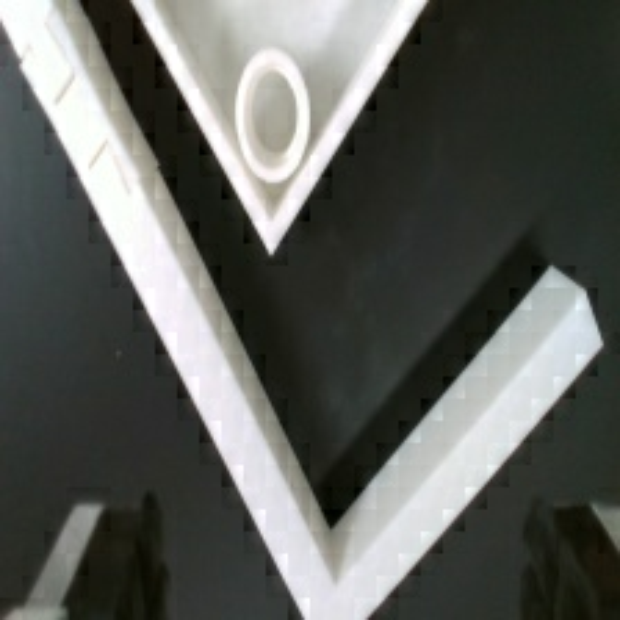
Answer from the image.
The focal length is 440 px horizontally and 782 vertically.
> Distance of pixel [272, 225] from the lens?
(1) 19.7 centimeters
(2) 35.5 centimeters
(1)
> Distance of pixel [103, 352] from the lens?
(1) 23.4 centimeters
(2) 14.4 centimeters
(1)
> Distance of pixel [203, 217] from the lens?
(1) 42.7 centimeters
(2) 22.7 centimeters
(2)
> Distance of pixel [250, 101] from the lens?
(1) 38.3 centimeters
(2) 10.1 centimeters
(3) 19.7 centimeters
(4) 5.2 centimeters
(3)
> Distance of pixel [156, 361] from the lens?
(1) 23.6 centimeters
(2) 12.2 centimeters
(1)
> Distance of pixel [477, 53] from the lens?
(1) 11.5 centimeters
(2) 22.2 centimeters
(2)
